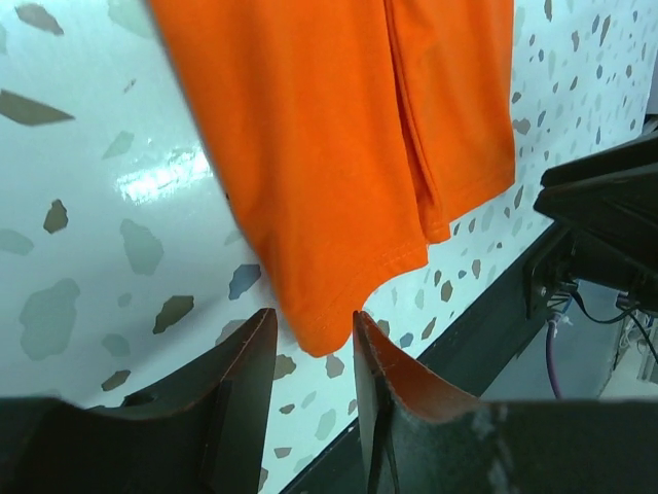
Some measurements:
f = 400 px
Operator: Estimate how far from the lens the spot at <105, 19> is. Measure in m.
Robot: 0.117 meters.
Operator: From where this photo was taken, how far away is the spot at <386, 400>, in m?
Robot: 0.070 meters.
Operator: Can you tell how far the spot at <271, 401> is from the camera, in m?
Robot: 0.208 meters.
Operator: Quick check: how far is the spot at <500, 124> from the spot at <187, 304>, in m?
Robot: 0.223 meters.
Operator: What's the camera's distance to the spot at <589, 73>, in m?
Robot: 0.367 meters.
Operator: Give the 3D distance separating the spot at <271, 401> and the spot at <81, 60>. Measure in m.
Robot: 0.168 meters.
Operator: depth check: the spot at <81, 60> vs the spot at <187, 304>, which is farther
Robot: The spot at <187, 304>.
